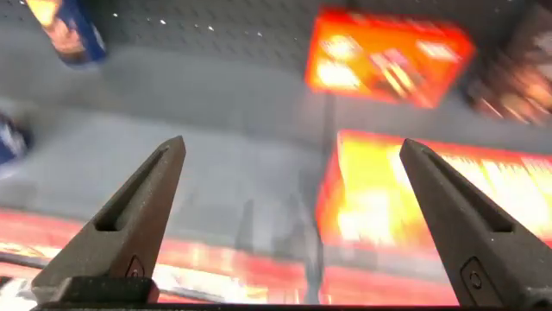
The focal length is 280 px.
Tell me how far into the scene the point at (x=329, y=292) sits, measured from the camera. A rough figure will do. 0.28 meters.
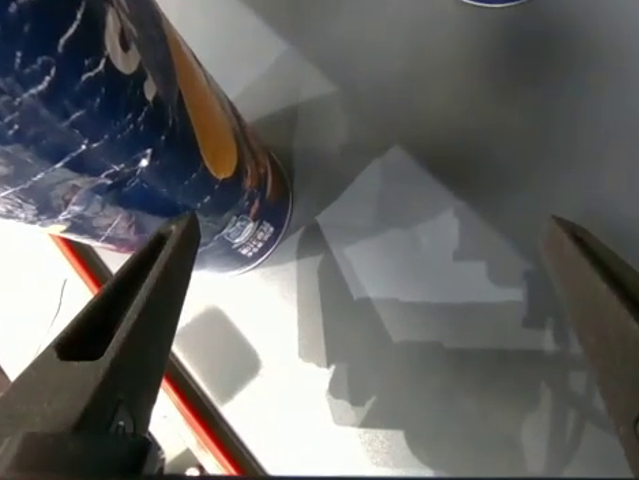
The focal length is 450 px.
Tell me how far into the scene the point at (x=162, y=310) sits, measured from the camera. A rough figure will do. 0.10 meters.
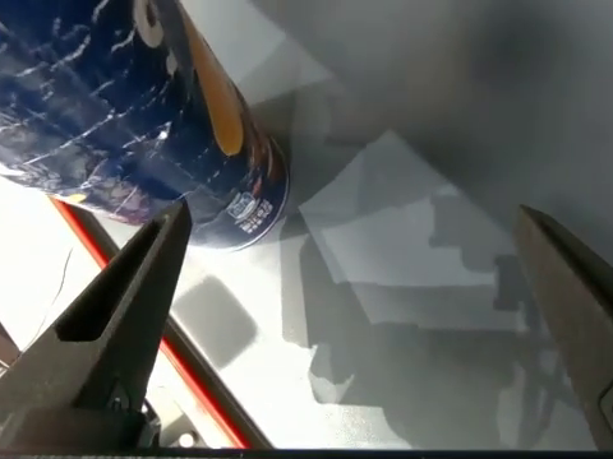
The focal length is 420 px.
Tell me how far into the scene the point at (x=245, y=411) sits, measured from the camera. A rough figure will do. 0.19 meters.
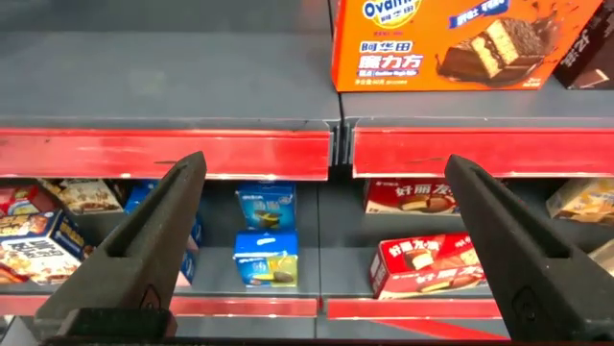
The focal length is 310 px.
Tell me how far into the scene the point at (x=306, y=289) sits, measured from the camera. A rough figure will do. 0.56 meters.
